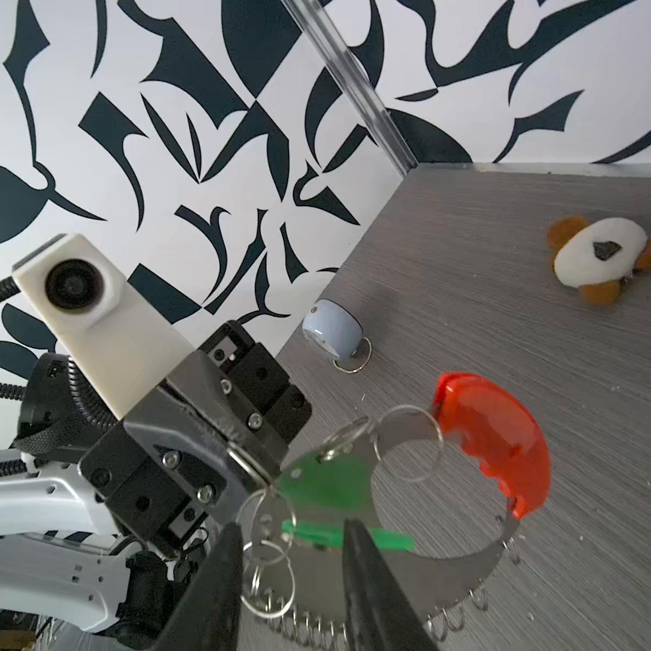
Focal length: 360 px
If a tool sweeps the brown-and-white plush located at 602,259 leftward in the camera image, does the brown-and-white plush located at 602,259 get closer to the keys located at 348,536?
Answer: Yes.
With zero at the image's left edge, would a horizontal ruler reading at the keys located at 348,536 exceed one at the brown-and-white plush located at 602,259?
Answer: No.
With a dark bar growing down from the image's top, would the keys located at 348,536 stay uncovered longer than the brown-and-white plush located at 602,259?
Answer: Yes.
